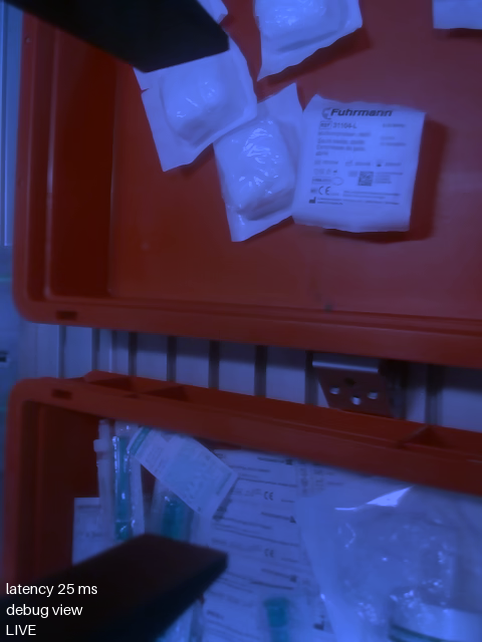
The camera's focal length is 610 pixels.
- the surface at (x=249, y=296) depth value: 429mm.
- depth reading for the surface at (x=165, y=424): 376mm.
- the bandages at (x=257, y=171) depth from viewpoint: 391mm.
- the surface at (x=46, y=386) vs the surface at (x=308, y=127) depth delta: 59mm.
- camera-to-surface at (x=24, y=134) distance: 430mm.
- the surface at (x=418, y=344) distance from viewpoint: 294mm.
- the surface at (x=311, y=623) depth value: 391mm.
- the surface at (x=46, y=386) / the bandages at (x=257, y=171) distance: 206mm.
